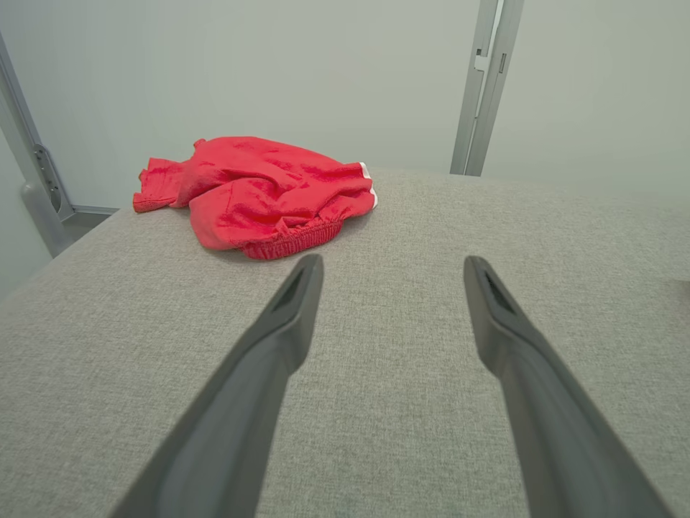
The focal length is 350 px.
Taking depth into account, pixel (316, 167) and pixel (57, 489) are 32.3 centimeters apart.
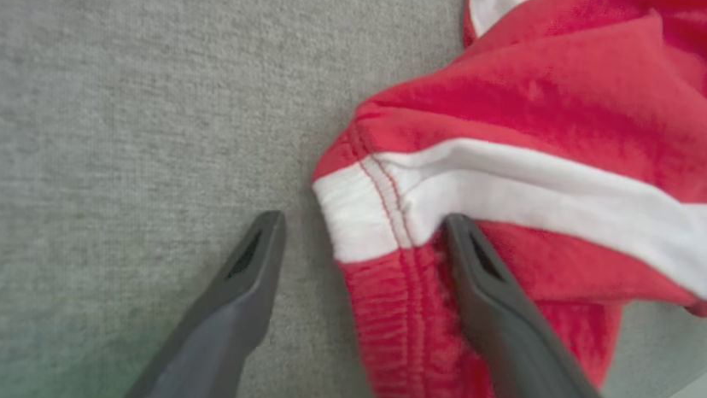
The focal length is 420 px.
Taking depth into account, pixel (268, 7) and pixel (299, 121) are 3.1 centimeters apart.
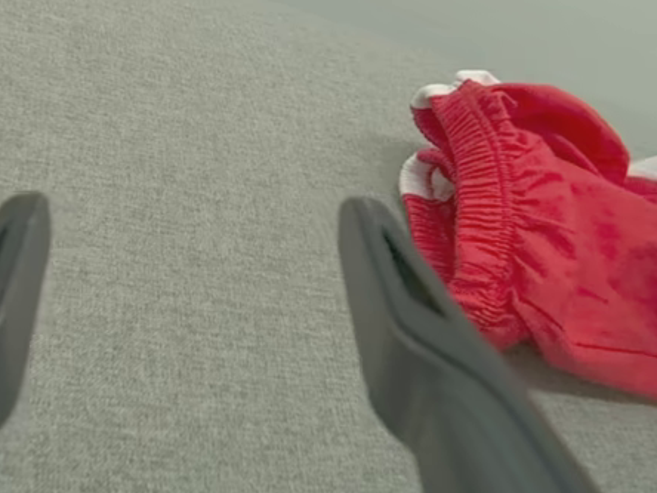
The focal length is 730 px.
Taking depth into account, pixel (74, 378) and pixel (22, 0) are 20.0 centimeters apart.
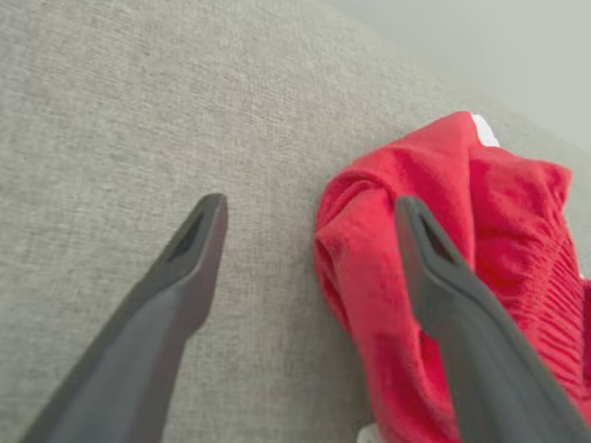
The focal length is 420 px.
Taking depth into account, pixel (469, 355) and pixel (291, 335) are 7.8 centimeters apart.
